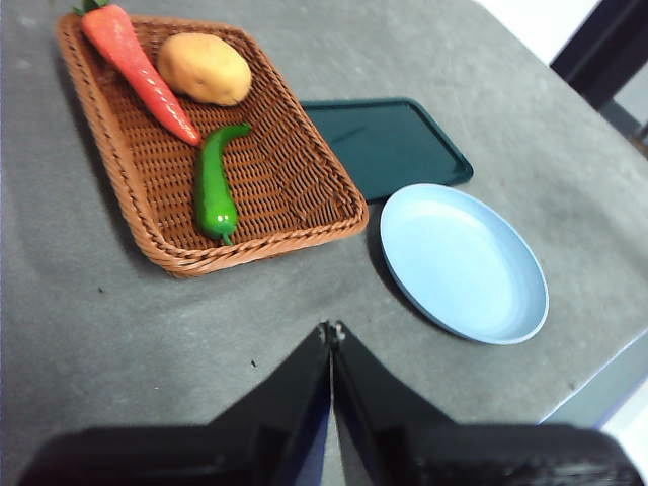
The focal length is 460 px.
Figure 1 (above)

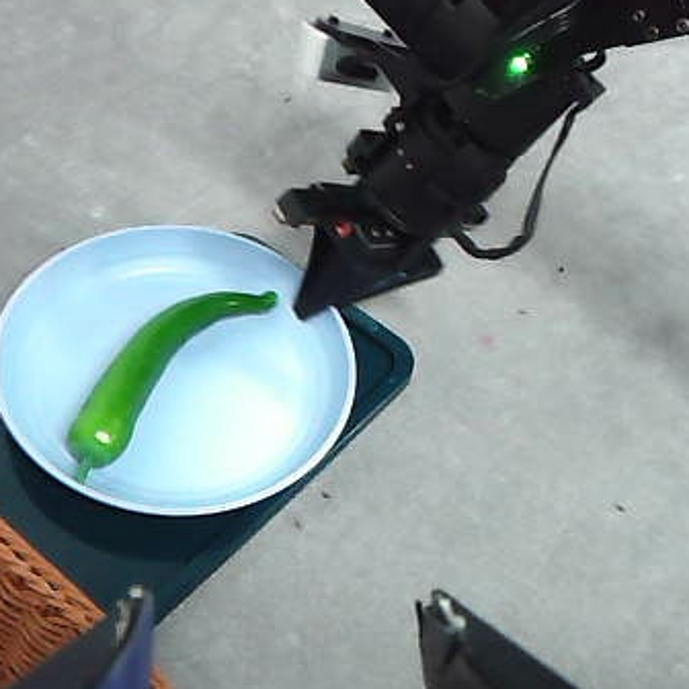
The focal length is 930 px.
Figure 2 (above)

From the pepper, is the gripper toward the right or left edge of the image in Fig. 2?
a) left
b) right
b) right
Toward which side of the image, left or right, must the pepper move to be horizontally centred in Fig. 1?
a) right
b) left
a) right
